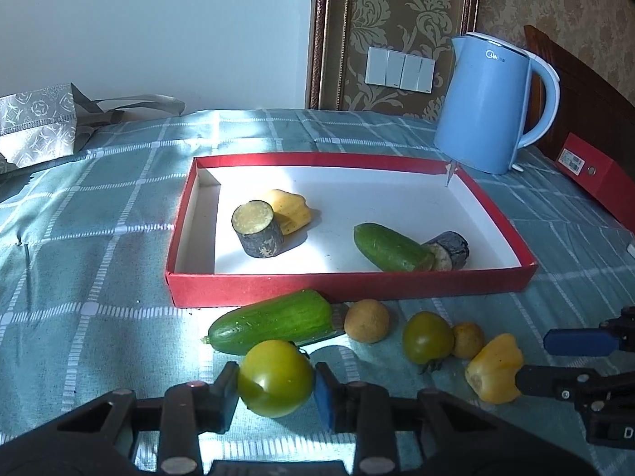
<question>From the camera's point of view, which is nearer: the cucumber near column 385, row 247 or the green tomato near column 275, row 374?</question>
<answer>The green tomato.</answer>
<question>How about the green tomato near column 275, row 374, does it exceed 0.7 inches across? Reply YES or NO.</question>
<answer>YES.</answer>
